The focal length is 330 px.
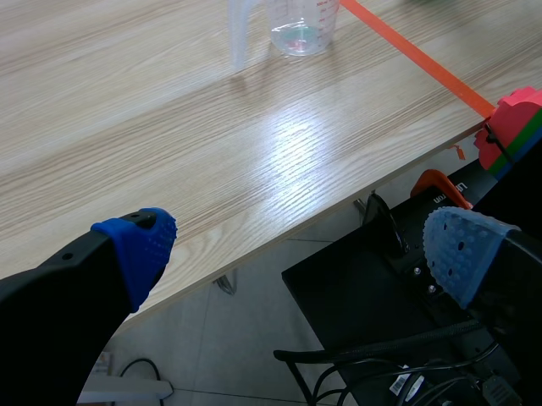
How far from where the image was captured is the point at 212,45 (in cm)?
40.6

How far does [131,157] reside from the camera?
329 mm

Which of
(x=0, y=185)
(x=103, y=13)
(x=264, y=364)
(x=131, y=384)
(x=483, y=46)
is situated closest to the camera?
(x=0, y=185)

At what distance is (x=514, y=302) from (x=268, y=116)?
0.30m

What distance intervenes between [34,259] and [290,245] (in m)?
0.83

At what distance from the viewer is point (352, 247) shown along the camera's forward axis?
0.51m

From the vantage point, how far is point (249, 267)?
1.04m

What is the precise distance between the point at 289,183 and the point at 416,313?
0.943 ft

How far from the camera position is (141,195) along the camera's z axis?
1.008 feet

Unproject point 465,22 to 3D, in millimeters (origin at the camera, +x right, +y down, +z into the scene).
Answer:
(233, -228, 400)

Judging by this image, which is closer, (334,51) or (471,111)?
(471,111)

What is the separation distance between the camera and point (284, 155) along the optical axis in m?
0.32

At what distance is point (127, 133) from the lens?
13.62 inches

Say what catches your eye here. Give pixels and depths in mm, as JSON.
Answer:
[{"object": "orange clamp", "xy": [441, 185], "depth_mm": 527}, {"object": "cup", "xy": [301, 24], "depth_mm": 346}, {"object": "black stand", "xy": [382, 297], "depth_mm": 471}]

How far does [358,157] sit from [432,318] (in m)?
0.27

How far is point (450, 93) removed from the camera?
0.35 m

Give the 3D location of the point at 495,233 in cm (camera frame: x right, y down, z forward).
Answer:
(5.7, 0.6, 8.4)

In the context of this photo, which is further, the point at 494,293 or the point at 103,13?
the point at 103,13
